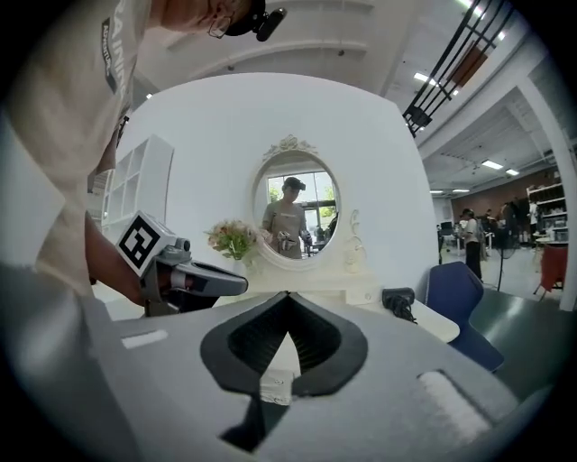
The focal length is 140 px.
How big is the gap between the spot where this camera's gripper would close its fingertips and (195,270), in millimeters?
127

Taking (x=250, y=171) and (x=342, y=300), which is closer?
(x=342, y=300)

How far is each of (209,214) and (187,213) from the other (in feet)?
0.685

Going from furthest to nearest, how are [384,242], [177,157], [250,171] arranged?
[177,157]
[250,171]
[384,242]

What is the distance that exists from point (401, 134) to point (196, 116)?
1.613 meters

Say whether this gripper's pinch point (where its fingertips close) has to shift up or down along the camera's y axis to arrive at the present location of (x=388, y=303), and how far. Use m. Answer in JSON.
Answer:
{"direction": "down", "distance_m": 0.225}

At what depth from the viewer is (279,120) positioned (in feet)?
2.332

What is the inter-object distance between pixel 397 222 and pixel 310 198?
475mm

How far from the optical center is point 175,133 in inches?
35.77

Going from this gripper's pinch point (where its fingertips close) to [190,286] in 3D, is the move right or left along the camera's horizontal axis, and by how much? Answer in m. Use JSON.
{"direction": "left", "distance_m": 0.120}

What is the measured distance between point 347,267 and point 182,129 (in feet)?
5.463

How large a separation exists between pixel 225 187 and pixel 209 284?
2.388 ft

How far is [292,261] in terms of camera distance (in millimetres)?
648

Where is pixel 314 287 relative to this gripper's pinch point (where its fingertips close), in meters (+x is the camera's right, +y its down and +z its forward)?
(0.131, 0.232, 0.510)

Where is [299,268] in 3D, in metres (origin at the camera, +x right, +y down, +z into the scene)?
(0.055, 0.194, 0.633)

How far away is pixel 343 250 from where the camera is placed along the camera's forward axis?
616 mm

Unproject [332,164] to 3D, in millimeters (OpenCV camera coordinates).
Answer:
(225, -322, 645)

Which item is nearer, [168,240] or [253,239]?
[168,240]

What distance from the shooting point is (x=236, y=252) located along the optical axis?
0.595 meters

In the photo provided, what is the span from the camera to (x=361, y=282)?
572mm

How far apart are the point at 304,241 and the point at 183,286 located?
1.896ft

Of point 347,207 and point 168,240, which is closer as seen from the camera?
point 168,240

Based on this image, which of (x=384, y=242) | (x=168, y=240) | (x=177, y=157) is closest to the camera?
(x=168, y=240)

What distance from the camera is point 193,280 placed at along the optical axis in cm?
14.9

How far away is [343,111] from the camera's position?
0.670m

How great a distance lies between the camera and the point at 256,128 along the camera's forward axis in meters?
0.733

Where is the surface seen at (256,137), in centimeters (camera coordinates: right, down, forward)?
(-19.1, -54.5, 72.8)
